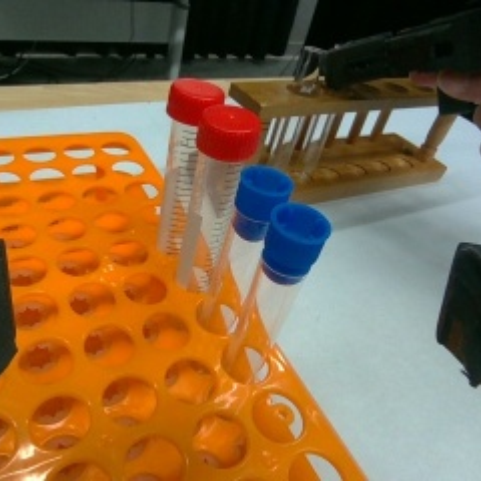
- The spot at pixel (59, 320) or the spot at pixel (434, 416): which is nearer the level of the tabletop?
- The spot at pixel (434, 416)
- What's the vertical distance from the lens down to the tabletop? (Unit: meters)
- 0.183 meters
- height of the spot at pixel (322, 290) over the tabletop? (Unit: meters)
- 0.000 meters
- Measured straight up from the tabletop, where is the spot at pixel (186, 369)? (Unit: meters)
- 0.044 meters
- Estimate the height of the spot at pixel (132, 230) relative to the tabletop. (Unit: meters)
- 0.048 meters
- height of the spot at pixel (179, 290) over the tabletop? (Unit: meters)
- 0.048 meters
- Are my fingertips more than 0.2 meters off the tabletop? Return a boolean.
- False
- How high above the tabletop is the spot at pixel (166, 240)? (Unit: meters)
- 0.055 meters
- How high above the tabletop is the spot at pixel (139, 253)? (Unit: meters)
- 0.046 meters
